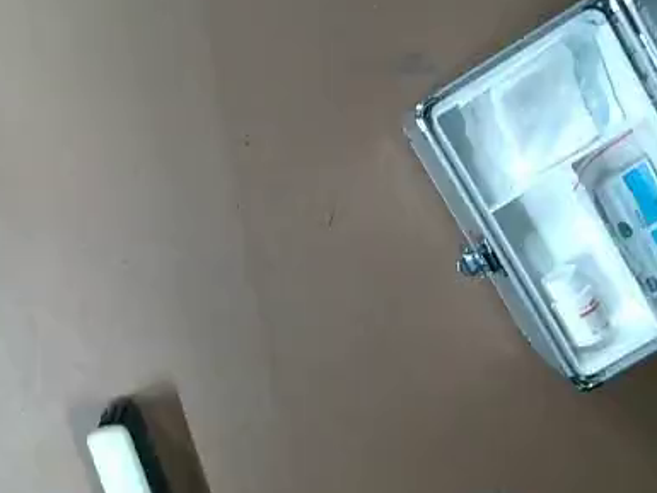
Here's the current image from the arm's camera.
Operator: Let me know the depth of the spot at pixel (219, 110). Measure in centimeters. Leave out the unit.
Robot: 59.1
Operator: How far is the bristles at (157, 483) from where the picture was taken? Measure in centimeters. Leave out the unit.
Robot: 60.9
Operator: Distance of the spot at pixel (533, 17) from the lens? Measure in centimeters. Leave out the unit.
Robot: 58.1
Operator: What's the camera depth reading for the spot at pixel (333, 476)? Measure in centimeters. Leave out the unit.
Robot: 62.5
